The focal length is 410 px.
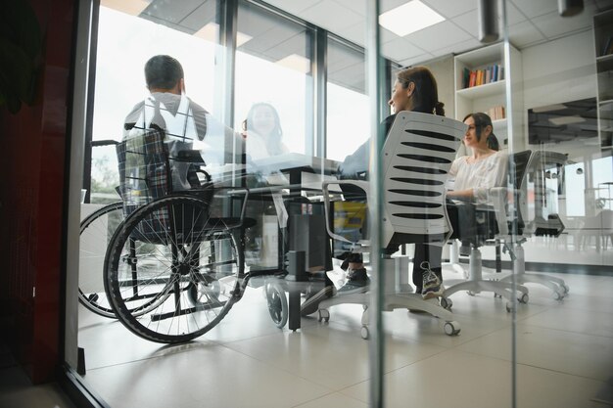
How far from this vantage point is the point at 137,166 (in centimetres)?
157

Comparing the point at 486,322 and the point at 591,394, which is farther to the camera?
the point at 486,322

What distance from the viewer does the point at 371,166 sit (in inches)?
25.4

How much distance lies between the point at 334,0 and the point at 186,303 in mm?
1468

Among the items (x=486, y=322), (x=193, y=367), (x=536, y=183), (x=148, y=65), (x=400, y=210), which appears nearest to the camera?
(x=536, y=183)

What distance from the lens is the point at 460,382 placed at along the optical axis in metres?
0.77

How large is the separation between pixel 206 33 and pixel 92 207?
87 centimetres

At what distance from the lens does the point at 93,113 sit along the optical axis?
58.7 inches

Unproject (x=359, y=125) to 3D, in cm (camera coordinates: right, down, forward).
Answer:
(14, -20, 107)

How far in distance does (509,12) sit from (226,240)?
1204 mm

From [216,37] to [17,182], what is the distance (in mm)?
956

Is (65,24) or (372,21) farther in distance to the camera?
(65,24)

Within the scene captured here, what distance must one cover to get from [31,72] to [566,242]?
5.06 feet

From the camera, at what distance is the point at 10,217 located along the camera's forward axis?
1.61 meters

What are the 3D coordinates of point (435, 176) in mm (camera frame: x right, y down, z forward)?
(368, -78, 1168)

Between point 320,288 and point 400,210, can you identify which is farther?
point 320,288

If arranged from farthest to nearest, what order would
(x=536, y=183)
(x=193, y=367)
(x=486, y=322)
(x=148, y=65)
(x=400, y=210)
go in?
(x=148, y=65) → (x=193, y=367) → (x=400, y=210) → (x=486, y=322) → (x=536, y=183)

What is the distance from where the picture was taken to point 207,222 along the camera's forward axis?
62.2 inches

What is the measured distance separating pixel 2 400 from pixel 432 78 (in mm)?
1458

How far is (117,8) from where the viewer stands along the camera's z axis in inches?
59.5

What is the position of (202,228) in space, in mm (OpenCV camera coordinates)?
(-399, 94, 1566)

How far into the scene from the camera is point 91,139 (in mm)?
1484

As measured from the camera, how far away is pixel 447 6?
0.73 m
